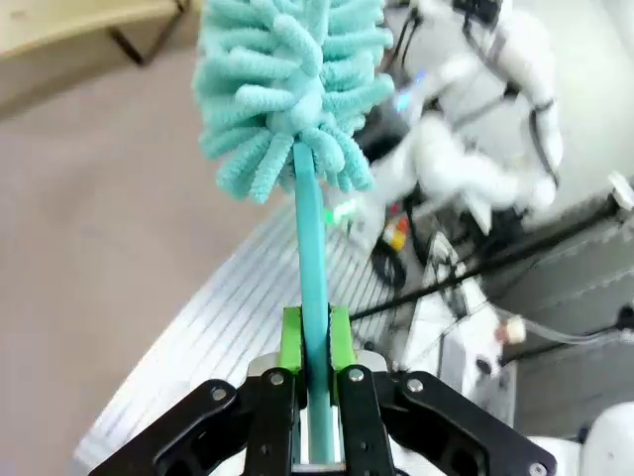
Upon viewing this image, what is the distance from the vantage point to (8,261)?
32.3cm

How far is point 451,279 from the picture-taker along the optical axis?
1.971 feet

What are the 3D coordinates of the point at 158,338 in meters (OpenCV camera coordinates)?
(-0.216, 0.127, 0.441)

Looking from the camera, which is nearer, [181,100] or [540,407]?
[181,100]

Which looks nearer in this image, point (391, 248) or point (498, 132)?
point (391, 248)

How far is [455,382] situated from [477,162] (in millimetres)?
637

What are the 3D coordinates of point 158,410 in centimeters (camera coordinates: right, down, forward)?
(-21.0, 21.7, 40.3)

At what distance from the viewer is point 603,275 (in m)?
2.433

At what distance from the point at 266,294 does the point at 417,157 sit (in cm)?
52.9

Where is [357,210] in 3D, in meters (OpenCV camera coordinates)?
(0.108, -0.094, 1.009)

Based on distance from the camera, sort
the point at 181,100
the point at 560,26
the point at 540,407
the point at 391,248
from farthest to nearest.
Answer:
the point at 560,26 > the point at 540,407 > the point at 391,248 > the point at 181,100

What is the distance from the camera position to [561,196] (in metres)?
3.355

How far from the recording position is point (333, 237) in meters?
1.014

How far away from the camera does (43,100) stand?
0.414m

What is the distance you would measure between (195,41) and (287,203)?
17.94 inches

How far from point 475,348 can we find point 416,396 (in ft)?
4.014

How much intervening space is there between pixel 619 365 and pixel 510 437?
9.275ft

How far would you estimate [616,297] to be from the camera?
2.189 metres

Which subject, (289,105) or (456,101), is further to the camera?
(456,101)

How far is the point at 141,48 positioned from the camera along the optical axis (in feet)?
1.959

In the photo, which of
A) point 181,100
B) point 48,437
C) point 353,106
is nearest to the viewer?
point 353,106

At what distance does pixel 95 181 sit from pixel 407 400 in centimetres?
51.9

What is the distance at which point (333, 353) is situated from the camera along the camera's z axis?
119 millimetres
